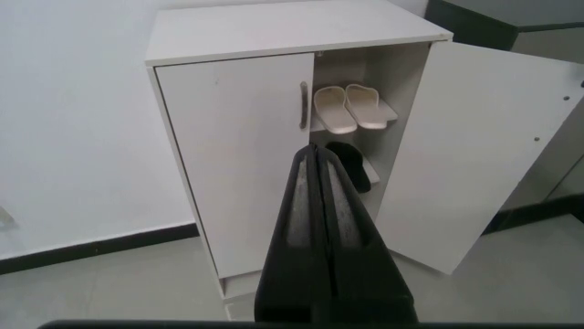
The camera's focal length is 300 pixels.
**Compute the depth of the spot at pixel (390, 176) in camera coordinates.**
About 799 millimeters

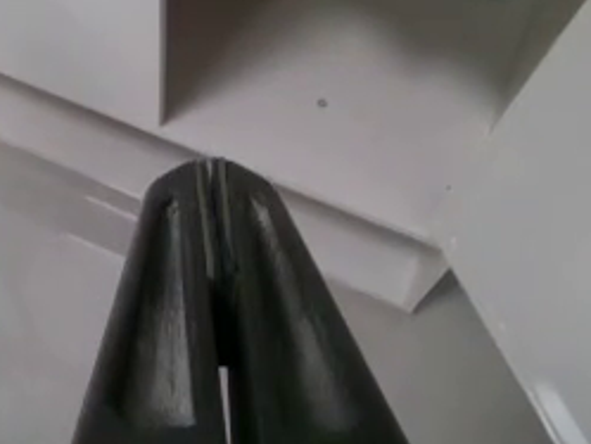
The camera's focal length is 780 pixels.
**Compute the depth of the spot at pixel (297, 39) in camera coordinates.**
About 755 millimeters

